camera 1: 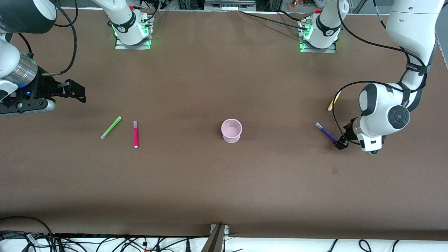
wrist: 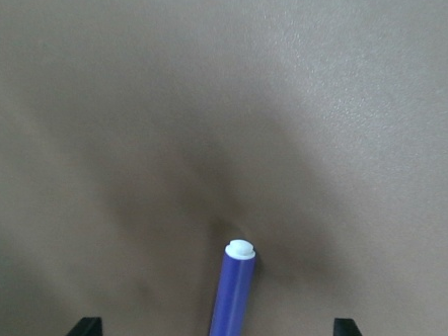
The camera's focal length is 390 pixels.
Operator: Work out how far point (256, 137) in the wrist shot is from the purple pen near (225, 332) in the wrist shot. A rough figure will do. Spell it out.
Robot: ten centimetres
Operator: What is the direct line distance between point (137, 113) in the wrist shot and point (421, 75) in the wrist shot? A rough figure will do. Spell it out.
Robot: thirteen centimetres
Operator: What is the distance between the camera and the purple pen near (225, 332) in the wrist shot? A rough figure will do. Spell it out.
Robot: twenty centimetres
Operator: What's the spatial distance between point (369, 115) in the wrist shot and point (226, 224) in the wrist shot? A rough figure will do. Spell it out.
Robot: nine centimetres
